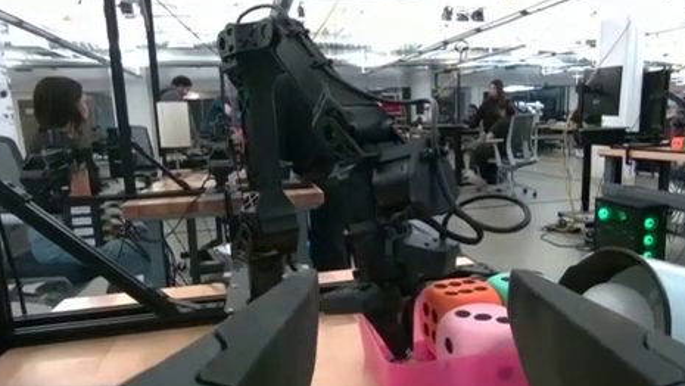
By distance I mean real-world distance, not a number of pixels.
- Distance (point (x=423, y=242), point (x=153, y=134)): 2.40 m
- Distance (point (x=511, y=96), point (x=358, y=233)): 5.56 m
- Distance (point (x=62, y=9), point (x=463, y=58)): 4.06 m
- z offset point (x=511, y=96) from point (x=195, y=181): 3.34 m
- point (x=423, y=242) depth value: 0.48 m
- larger camera distance point (x=62, y=9) or point (x=153, y=134): Point (x=62, y=9)
- point (x=358, y=233) depth: 0.48 m
